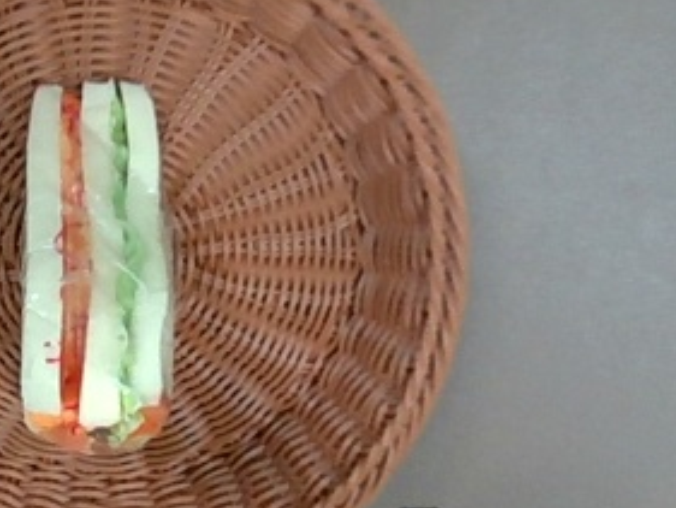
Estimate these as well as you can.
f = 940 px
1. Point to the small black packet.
This photo doesn't show any small black packet.
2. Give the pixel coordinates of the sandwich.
<92, 266>
